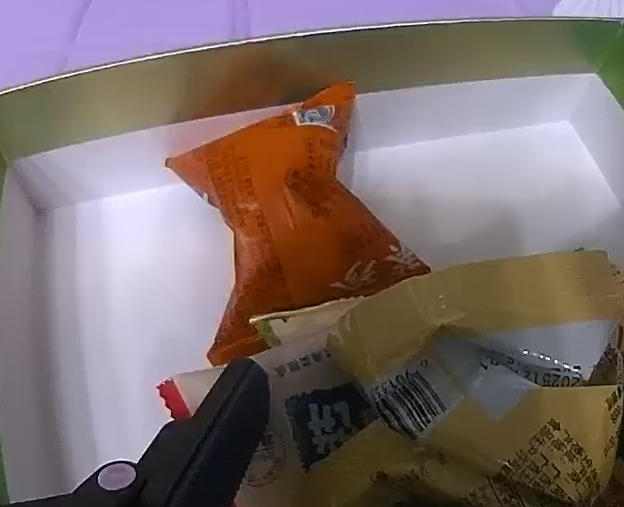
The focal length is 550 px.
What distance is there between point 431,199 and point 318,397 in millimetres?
129

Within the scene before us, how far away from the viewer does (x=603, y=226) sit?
0.224m

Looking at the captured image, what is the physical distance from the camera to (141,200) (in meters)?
0.224

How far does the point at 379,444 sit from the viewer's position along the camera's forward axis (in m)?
0.107

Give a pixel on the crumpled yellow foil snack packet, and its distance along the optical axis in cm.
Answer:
[490, 412], 9.1 cm

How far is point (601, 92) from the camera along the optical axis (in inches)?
8.80

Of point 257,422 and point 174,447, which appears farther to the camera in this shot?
point 257,422

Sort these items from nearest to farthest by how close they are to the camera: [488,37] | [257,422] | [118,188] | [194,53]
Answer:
[257,422], [194,53], [488,37], [118,188]

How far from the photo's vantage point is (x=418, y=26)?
0.598 ft

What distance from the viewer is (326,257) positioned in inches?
6.61

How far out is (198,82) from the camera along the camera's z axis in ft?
0.602

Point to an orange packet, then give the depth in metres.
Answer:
[294,225], 0.164 metres

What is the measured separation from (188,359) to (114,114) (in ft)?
0.297

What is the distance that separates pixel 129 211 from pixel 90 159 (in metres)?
0.030

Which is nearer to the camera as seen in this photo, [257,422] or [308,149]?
[257,422]

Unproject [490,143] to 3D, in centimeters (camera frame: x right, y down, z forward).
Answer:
(8.3, -5.2, 24.5)

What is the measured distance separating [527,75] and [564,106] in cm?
4.0

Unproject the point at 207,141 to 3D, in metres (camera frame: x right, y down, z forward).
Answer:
(-0.042, -0.043, 0.210)

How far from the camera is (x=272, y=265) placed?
165mm
